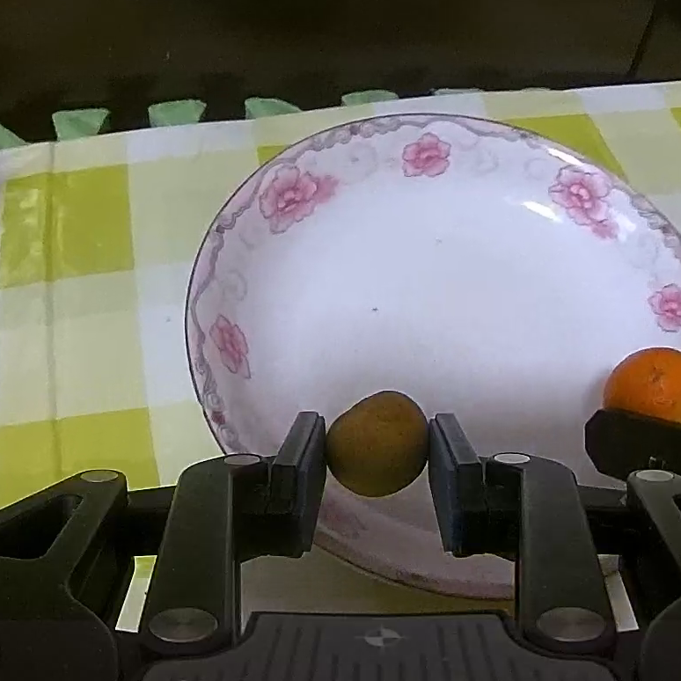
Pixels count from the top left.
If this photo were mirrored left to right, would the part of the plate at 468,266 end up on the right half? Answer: No.
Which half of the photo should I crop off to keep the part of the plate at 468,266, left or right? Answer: Left.
